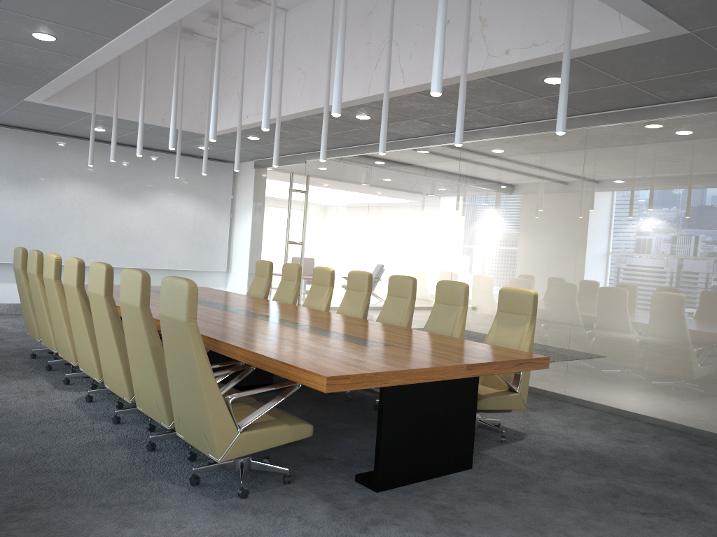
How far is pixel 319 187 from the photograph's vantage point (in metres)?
11.8

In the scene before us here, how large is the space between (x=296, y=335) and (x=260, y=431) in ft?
4.57

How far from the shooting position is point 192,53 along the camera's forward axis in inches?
407

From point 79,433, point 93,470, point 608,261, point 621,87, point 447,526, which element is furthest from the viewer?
point 608,261

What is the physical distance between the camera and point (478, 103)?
7328 millimetres

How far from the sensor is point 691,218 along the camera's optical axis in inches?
258

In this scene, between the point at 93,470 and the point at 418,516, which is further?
the point at 93,470

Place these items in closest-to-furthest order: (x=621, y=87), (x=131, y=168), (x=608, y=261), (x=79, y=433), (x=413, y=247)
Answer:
(x=79, y=433), (x=621, y=87), (x=608, y=261), (x=413, y=247), (x=131, y=168)

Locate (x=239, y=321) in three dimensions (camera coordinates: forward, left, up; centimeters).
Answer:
(600, 115, -51)

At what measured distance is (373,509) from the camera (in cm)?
400

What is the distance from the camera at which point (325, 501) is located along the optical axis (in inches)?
160

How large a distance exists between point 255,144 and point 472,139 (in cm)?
444

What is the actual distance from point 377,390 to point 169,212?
8146 mm

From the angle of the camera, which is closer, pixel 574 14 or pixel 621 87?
pixel 574 14

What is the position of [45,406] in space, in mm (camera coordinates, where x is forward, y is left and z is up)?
(5781, 2917, -1287)

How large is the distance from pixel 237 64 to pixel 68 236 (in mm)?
5069

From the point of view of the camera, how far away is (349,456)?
16.3 feet

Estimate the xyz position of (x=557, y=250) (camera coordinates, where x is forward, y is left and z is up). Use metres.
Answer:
(7.76, -2.49, 0.22)

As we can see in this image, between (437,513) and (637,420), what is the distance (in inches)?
153

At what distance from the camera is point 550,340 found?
780 centimetres

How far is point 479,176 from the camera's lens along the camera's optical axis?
8771 mm

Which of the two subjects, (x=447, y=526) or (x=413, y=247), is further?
(x=413, y=247)

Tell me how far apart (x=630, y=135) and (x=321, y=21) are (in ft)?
13.6
